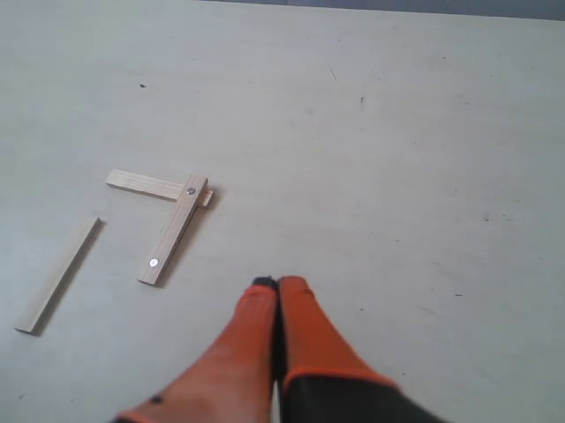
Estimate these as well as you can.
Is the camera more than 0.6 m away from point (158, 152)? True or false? False.
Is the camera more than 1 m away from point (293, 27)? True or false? False.
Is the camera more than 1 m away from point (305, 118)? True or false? False.
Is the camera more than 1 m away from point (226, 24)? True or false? False.
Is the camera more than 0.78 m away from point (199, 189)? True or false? False.
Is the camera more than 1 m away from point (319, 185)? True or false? False.
